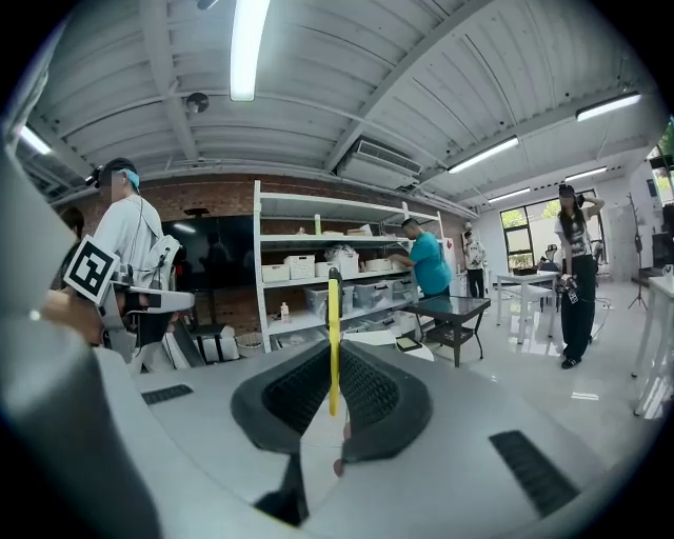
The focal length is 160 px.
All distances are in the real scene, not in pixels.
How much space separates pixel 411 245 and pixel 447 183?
243.6cm

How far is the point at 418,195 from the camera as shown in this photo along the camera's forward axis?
3.033 m

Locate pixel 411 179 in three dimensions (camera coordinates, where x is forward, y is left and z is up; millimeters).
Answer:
(2475, -1295, 1532)

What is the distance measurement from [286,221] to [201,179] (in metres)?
1.372

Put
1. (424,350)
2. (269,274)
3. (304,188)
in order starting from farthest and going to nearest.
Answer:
(304,188) > (269,274) > (424,350)

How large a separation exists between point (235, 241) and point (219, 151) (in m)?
1.631

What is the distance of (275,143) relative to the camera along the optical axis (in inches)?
72.87

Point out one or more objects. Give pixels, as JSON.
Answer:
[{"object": "thin yellow utility knife", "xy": [333, 338]}]

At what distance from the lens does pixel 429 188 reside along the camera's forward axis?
131.47 inches

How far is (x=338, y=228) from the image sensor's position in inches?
93.94

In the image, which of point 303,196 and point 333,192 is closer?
point 303,196

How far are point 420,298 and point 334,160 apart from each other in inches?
95.67

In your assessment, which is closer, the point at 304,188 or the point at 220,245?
the point at 220,245

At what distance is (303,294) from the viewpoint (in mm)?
2083

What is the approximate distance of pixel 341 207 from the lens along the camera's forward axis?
1.895 meters

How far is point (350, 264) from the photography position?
5.703ft

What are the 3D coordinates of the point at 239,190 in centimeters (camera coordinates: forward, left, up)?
(184.2, 133.4, 103.1)

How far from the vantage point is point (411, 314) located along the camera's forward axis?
79.10 inches
